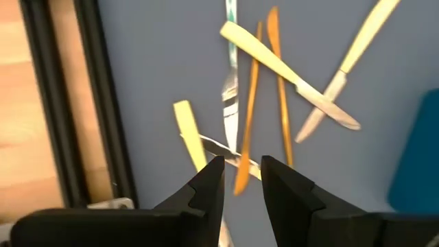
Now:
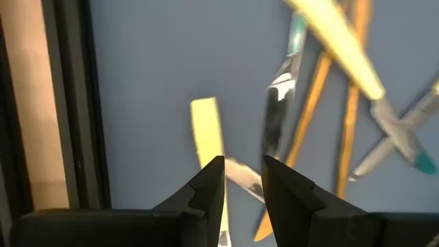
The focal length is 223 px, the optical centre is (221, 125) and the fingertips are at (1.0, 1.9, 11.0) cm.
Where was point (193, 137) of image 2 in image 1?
[178, 126]
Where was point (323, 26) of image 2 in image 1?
[247, 47]
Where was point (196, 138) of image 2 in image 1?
[179, 126]
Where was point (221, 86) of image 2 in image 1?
[190, 92]
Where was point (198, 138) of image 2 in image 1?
[181, 127]
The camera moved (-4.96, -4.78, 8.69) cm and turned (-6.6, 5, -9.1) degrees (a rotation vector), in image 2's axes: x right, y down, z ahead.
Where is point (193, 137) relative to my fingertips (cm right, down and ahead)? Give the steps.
Match in image 1: (178, 126)
Lens distortion: small
Without the rotation = (178, 126) rotated by (6.6, -5, 9.1) degrees = (160, 91)
Disparity in y = 91 - 137 = -46 px
Pixels from centre = 91 - 125 = -34 px
Depth = (focal length × move down - pixels from centre × move ahead) / disparity = (223 × (-4.78) - (-34) × 8.69) / (-46) = (-1065.94 - (-295.46)) / (-46) = -770.48 / (-46) = 16.7 cm
Right of the camera = (x - centre x) × depth / focal length = (193 - 221) × 16.7 / 223 = -2.1 cm
Down from the camera = (y - centre y) × depth / focal length = (137 - 125) × 16.7 / 223 = 0.9 cm
From the fingertips = (right, down, depth) - fingertips = (-2.1, 0.9, 16.7) - (1.0, 1.9, 11.0) = (-3.1, -1.0, 5.7) cm
Would closing now pinch that exact spot? no
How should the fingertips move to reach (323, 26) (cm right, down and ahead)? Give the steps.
Match in image 1: (247, 47)
Lens distortion: small
Without the rotation = (247, 47) rotated by (6.6, -5, 9.1) degrees = (243, 22)
Disparity in x = 243 - 323 = -80 px
Pixels from centre = 243 - 221 = 22 px
Depth = (focal length × move right - pixels from centre × move ahead) / disparity = (223 × (-4.96) - 22 × 8.69) / (-80) = (-1106.08 - 191.18) / (-80) = -1297.26 / (-80) = 16.2 cm
Right of the camera = (x - centre x) × depth / focal length = (323 - 221) × 16.2 / 223 = 7.4 cm
Down from the camera = (y - centre y) × depth / focal length = (26 - 125) × 16.2 / 223 = -7.2 cm
From the fingertips = (right, down, depth) - fingertips = (7.4, -7.2, 16.2) - (1.0, 1.9, 11.0) = (6.4, -9.1, 5.2) cm
Would closing now pinch that exact spot? no
